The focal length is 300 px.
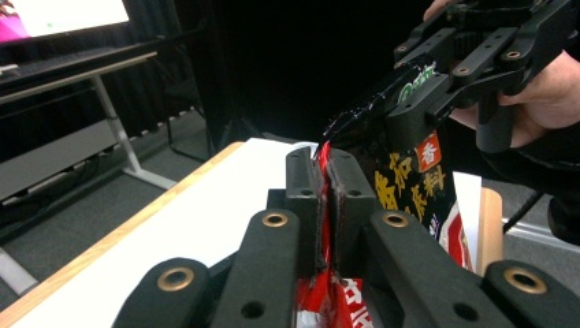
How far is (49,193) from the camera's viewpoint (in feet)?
5.945

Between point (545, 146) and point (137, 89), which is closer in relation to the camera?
point (545, 146)

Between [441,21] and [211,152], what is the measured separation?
1844 millimetres

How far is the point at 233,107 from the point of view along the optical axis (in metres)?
1.576

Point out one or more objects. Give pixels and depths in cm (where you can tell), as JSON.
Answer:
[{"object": "lit screen", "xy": [67, 12]}, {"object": "packet", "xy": [417, 190], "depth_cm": 17.5}]

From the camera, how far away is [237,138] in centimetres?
170.2

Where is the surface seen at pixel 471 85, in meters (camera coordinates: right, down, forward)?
(0.092, -0.039, 0.147)

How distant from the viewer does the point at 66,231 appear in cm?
150.9

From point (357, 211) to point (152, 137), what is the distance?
8.404 ft

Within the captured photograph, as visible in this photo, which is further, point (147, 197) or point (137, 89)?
point (137, 89)

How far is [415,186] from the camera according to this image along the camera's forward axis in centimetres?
17.3

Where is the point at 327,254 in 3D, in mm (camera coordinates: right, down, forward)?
(11, 27, 86)

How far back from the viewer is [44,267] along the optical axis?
4.333 ft

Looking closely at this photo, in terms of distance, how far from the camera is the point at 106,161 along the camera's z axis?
2091 millimetres

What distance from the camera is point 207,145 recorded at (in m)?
2.122

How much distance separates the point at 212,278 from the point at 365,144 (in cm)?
9.1

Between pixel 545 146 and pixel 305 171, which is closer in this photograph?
pixel 305 171

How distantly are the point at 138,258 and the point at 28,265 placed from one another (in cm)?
134.5
